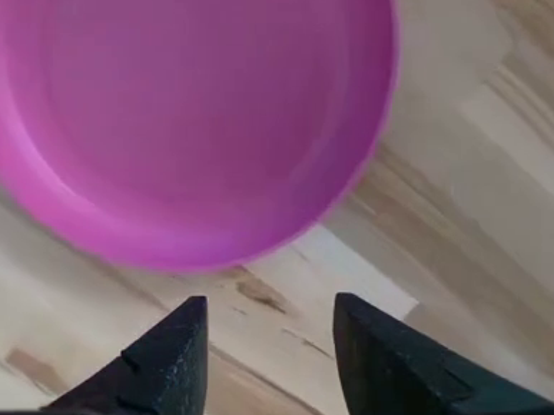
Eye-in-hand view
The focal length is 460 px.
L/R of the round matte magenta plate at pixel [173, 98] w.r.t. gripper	Left.
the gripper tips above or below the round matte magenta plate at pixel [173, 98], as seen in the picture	Below.
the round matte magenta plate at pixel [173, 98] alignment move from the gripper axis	Left 0.038 m, up 0.039 m.
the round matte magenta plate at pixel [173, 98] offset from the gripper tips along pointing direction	0.143 m.
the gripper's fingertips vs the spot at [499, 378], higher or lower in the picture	Higher.
